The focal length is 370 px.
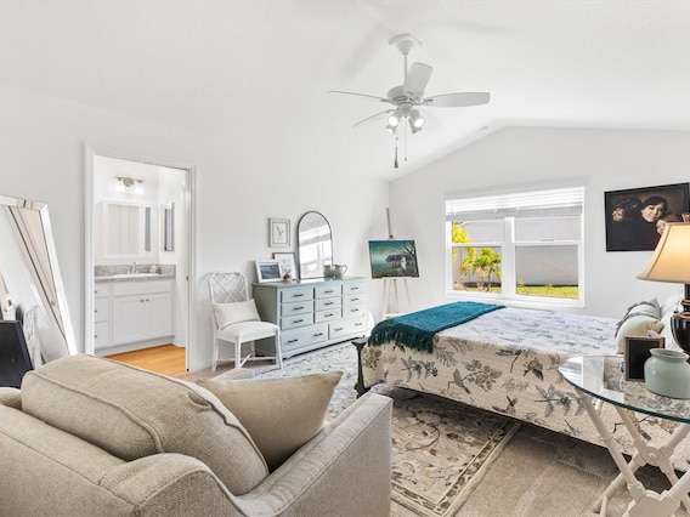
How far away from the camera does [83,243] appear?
313 centimetres

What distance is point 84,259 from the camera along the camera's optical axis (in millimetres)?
3133

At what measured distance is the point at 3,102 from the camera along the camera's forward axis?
2.71 metres

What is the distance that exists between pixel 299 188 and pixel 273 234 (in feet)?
2.38

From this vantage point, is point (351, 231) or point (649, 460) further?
point (351, 231)

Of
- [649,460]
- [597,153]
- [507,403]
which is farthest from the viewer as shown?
[597,153]

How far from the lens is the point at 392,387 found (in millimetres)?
3239

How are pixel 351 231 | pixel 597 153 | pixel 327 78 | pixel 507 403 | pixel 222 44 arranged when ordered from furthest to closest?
pixel 351 231, pixel 597 153, pixel 327 78, pixel 222 44, pixel 507 403

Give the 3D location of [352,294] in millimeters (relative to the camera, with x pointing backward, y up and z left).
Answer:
(-4906, -478, -113)

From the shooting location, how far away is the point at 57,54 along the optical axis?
2.53 metres

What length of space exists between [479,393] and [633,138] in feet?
10.9

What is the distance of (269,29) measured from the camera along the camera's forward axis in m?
2.58

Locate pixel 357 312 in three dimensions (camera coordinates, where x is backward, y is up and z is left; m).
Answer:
(-4.99, -0.73, -0.18)

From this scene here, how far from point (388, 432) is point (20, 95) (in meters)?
3.42

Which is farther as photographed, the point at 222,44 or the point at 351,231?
the point at 351,231

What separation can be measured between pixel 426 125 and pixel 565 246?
8.08 feet

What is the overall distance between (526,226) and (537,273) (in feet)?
2.04

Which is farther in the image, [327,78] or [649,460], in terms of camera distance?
[327,78]

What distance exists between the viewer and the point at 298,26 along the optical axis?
2578 millimetres

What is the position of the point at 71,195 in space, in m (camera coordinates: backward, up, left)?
(-3.06, 0.50, 2.20)

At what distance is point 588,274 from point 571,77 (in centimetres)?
225

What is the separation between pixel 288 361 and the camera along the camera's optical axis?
4.07 meters

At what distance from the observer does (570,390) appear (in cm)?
203
